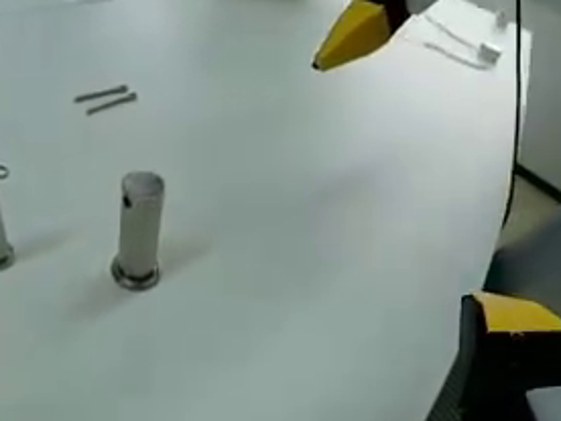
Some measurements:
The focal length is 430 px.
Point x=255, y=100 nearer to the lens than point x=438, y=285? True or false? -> False
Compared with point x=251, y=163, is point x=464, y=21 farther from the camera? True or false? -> True
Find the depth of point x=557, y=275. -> Approx. 0.261 m
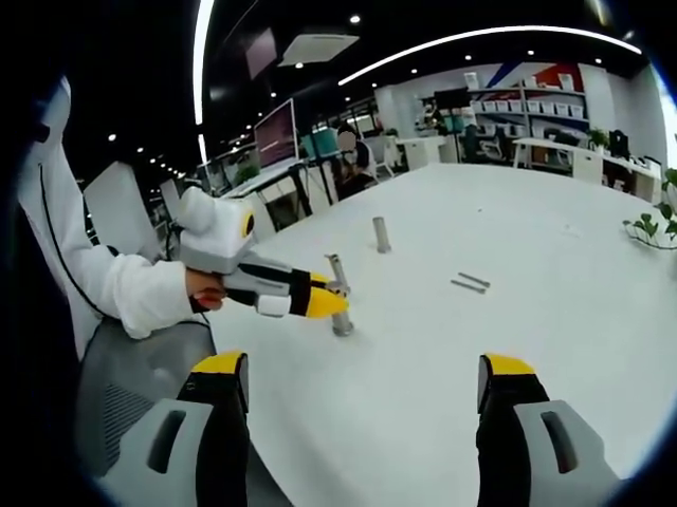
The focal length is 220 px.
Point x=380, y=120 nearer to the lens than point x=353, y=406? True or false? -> False
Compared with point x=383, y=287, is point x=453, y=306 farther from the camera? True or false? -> False
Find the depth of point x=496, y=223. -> Approx. 0.394 m
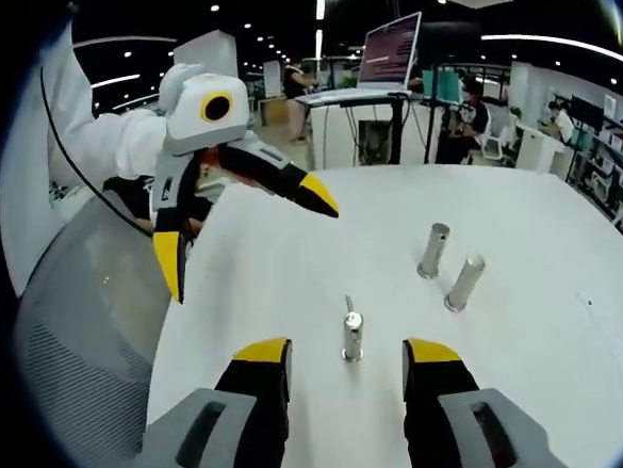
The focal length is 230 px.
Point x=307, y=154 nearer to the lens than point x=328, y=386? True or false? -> False
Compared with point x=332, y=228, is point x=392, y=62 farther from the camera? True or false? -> True
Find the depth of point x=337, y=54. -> Approx. 3.917 m
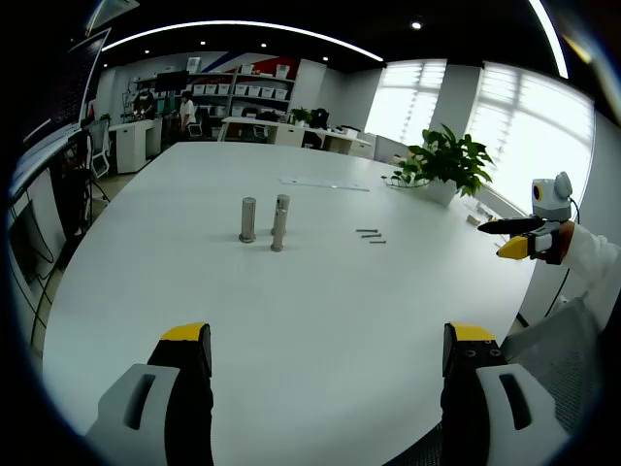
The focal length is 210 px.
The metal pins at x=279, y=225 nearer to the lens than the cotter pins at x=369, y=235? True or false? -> True
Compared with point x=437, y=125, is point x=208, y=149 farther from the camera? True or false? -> False
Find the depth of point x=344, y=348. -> Approx. 0.183 m
